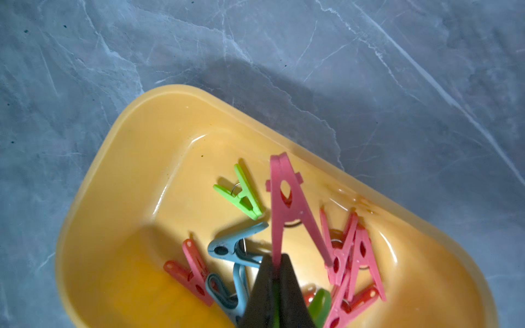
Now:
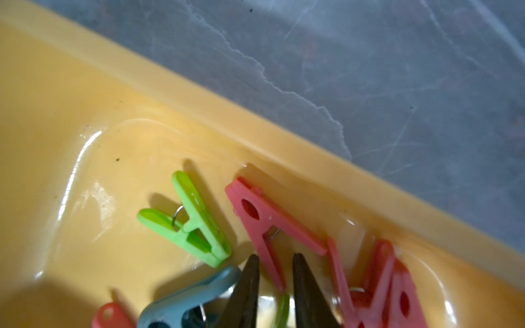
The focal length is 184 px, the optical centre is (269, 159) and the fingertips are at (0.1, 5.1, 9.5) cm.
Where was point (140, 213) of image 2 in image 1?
[214, 185]
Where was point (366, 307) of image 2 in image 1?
[340, 249]
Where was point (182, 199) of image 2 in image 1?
[239, 179]
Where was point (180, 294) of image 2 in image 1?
[234, 232]
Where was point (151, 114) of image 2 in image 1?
[225, 132]
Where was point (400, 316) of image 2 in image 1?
[360, 255]
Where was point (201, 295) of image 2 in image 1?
[246, 232]
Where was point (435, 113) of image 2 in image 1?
[391, 126]
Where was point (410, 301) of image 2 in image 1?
[365, 246]
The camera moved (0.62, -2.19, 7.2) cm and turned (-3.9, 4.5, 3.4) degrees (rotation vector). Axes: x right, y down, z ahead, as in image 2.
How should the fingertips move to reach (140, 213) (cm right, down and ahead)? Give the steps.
In image 1: (214, 185)
Lens distortion: small
Corrected for the turn = (214, 185) rotated by (3.9, -4.5, -3.4) degrees = (200, 177)
Parallax in x = 200 - 140 = 60 px
Pixels from centre = 200 - 269 = -69 px
Depth = (focal length * move right - pixels from centre * move ahead) / parallax = (184 * 0.62 - (-69) * 7.2) / 60 = (114.08 - (-496.8)) / 60 = 610.88 / 60 = 10.2 cm
Right of the camera ≈ -7.2 cm
Down from the camera ≈ 2.8 cm
Offset = (right, down, depth) - fingertips = (-7.2, 2.8, 10.2) - (0.1, 5.1, 9.5) = (-7.3, -2.3, 0.7) cm
Between the fingers? no
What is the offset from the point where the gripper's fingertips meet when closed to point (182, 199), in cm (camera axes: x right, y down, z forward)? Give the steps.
In image 1: (239, 179)
Lens distortion: small
Corrected for the turn = (239, 179) rotated by (3.9, -4.5, -3.4) degrees = (225, 169)
Parallax in x = 225 - 182 = 43 px
Pixels from centre = 225 - 269 = -44 px
Depth = (focal length * move right - pixels from centre * move ahead) / parallax = (184 * 0.62 - (-44) * 7.2) / 43 = (114.08 - (-316.8)) / 43 = 430.88 / 43 = 10.0 cm
Right of the camera ≈ -4.8 cm
Down from the camera ≈ 2.0 cm
Offset = (right, down, depth) - fingertips = (-4.8, 2.0, 10.0) - (0.1, 5.1, 9.5) = (-4.9, -3.1, 0.5) cm
Between the fingers? no
